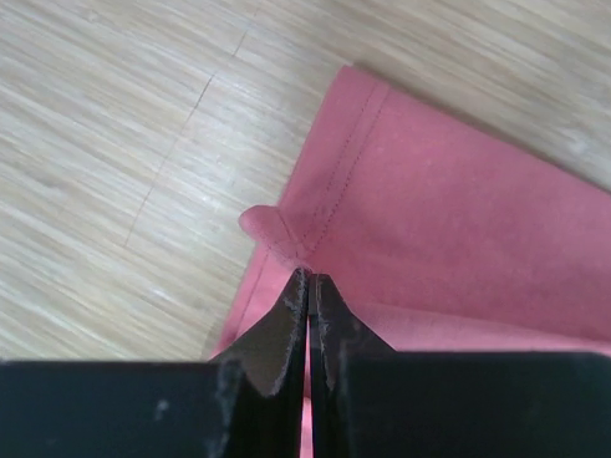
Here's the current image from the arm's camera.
Tell me how far into the scene pixel (x=597, y=197) sits, measured from the camera. Tell me briefly.
Somewhere near 199 millimeters.
Pixel (x=121, y=260) — depth? Tell me briefly.
Maybe 264 millimeters.
If you stretched a string from pixel (x=362, y=254) straight to pixel (x=597, y=197), how long would it be? Tell me briefly.
Roughly 103 millimeters.
So how far away from us is pixel (x=372, y=87) in this picture? Tell me briefly.
208 millimeters.
Estimate the true distance between pixel (x=478, y=329) and pixel (x=121, y=260). Tell me briefly.
roughly 185 millimeters
